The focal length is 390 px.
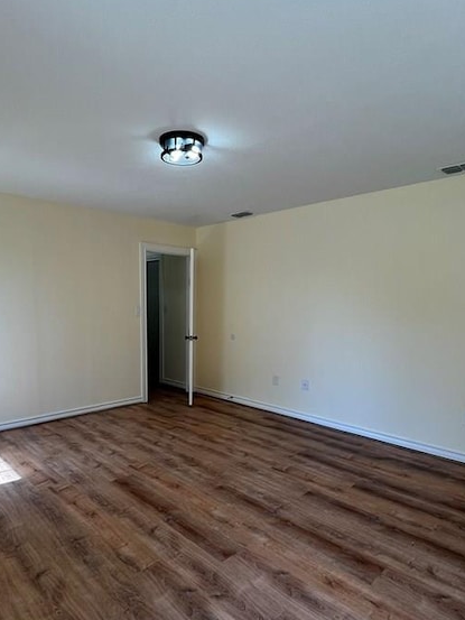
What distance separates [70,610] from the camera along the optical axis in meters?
1.53

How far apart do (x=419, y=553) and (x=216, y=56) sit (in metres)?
2.73

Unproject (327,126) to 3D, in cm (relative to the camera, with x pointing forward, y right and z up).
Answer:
(261, 55, 107)

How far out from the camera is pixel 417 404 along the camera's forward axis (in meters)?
3.78

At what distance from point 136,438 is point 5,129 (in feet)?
9.02

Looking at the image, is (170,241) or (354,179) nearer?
(354,179)

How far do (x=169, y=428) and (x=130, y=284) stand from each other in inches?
76.0

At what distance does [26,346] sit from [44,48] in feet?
9.89

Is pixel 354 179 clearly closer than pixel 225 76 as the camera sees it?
No

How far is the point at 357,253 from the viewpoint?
425 centimetres

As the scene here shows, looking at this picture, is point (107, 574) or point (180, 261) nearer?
point (107, 574)

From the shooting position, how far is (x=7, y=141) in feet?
8.83

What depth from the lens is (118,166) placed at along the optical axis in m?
3.18

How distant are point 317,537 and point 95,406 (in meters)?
3.24

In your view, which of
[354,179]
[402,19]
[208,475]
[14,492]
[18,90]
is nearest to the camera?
[402,19]

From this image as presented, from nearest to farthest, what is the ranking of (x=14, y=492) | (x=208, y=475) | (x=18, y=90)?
(x=18, y=90) → (x=14, y=492) → (x=208, y=475)

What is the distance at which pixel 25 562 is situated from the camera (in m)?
1.81

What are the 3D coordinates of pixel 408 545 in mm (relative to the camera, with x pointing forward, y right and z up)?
(2231, 1013, -1379)

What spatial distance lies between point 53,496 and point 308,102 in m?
2.92

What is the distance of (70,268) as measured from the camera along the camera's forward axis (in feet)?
14.4

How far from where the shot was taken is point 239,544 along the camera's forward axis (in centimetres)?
211

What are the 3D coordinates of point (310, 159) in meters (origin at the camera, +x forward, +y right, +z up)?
(3.18, 0.56, 1.08)

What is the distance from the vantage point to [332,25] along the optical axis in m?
1.76
